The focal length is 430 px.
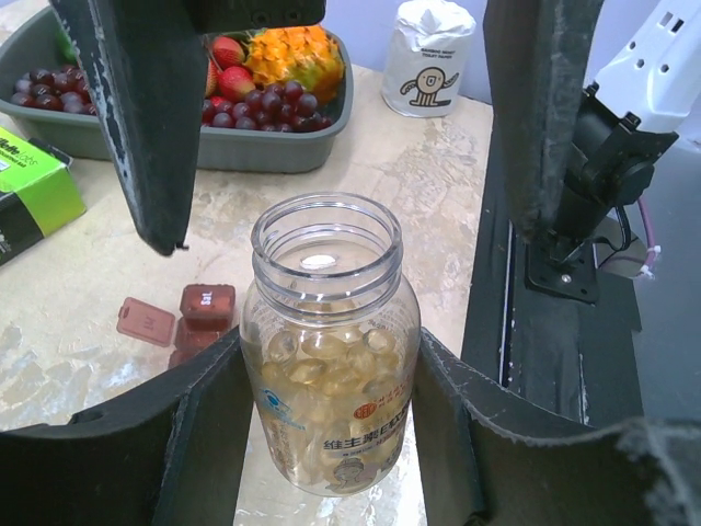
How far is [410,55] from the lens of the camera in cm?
51.3

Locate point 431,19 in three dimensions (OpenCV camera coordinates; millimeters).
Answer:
(85, -286, 491)

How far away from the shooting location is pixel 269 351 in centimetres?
10.4

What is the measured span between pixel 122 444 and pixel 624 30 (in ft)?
2.371

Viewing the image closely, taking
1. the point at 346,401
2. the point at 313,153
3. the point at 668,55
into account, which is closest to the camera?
the point at 346,401

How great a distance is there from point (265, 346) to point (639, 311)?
1.396ft

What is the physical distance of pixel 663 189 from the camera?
21.47 inches

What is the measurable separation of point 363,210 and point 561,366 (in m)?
0.319

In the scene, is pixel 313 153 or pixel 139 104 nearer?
pixel 139 104

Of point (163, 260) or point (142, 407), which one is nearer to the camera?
point (142, 407)

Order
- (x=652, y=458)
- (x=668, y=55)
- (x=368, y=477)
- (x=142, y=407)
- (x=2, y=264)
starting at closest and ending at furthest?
(x=652, y=458) → (x=142, y=407) → (x=368, y=477) → (x=668, y=55) → (x=2, y=264)

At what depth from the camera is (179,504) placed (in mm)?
80

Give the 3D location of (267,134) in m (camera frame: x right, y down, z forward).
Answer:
(-0.084, -0.124, 0.400)

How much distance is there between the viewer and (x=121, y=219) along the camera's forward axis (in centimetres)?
39.2

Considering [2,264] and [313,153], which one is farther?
[313,153]

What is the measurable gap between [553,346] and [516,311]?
43 millimetres

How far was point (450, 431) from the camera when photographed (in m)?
0.084

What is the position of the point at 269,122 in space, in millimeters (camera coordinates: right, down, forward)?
(-88, -145, 428)

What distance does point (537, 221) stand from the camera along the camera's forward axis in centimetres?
9.0

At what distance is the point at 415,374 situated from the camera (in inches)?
4.90

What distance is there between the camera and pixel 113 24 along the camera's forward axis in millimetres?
82

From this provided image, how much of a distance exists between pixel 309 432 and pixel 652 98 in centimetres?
35.5

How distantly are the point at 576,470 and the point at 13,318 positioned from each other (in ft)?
1.299
